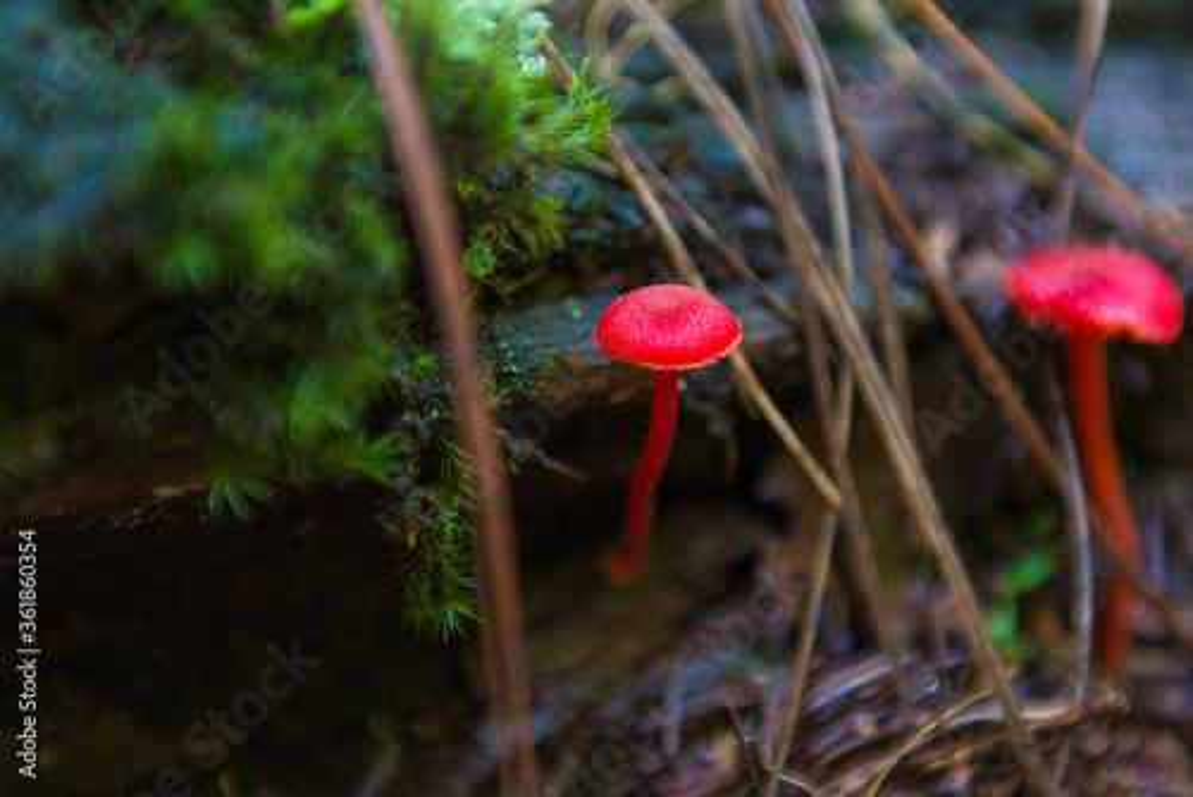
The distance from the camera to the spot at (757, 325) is 72 millimeters.
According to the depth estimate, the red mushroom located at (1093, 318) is 72 millimeters from the camera.
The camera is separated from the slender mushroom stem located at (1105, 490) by 82 millimeters.
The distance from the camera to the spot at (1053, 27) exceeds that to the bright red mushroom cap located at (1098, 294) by 38 millimeters.
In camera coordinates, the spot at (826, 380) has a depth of 71 millimeters.
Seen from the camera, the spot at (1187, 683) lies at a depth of 77 millimeters.
